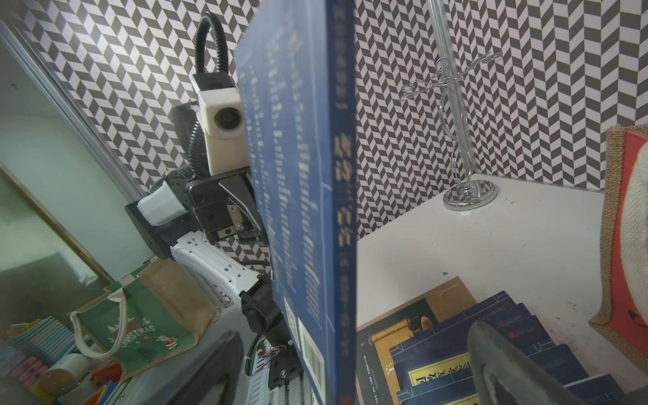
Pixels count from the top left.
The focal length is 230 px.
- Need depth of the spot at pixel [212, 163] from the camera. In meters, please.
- Around 0.219 m
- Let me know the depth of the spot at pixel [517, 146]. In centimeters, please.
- Around 62.9 cm
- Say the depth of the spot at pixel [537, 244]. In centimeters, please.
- Around 43.8 cm
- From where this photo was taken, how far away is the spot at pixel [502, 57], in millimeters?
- Around 573 mm
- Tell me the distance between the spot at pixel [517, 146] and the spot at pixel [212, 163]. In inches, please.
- Around 29.9 in
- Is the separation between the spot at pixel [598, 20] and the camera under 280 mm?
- Nope
